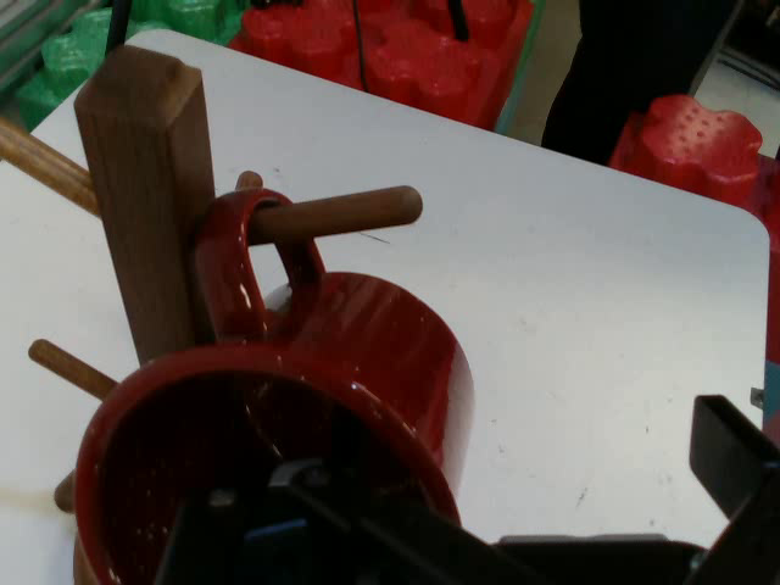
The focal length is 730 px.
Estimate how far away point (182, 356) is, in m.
0.168
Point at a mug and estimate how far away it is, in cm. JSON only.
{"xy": [343, 371], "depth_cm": 17.1}
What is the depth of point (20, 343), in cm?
48.6
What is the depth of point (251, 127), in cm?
64.7
